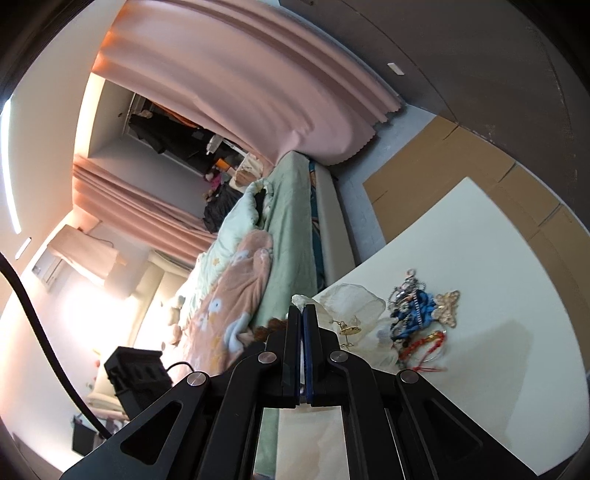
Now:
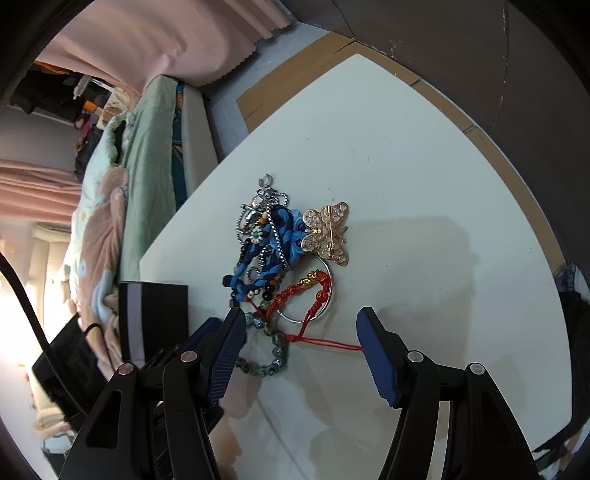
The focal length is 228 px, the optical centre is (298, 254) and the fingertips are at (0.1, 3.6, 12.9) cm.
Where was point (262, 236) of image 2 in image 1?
[408, 308]
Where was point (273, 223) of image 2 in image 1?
[417, 301]
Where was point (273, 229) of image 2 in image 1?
[415, 304]
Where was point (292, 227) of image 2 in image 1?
[427, 303]
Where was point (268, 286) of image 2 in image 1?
[408, 338]
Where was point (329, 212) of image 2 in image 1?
[449, 296]
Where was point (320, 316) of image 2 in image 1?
[434, 359]
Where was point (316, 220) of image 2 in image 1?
[441, 300]
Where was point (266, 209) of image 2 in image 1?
[412, 292]
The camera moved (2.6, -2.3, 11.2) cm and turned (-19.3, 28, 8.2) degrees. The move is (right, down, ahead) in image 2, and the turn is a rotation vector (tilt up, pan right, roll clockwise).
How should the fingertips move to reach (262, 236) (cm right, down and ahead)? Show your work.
Match in image 1: (408, 308)
Lens distortion: too large to triangulate
Depth by eye ≈ 16.5 cm
Right of the camera = (x - centre x) · depth / focal length = (262 - 298) · 16.5 / 228 = -2.6 cm
Down from the camera = (y - centre y) · depth / focal length = (236 - 254) · 16.5 / 228 = -1.3 cm
Offset = (right, down, depth) - fingertips = (-2.6, -1.3, 16.5) - (0.1, 3.6, 12.9) = (-2.7, -4.9, 3.6) cm
Between the fingers? no
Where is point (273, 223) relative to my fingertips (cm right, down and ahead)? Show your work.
Match in image 1: (417, 301)
Lens distortion: too large to triangulate
Depth by eye ≈ 15.3 cm
Right of the camera = (x - centre x) · depth / focal length = (273 - 298) · 15.3 / 228 = -1.7 cm
Down from the camera = (y - centre y) · depth / focal length = (223 - 254) · 15.3 / 228 = -2.1 cm
Offset = (right, down, depth) - fingertips = (-1.7, -2.1, 15.3) - (0.1, 3.6, 12.9) = (-1.8, -5.7, 2.4) cm
Between the fingers? no
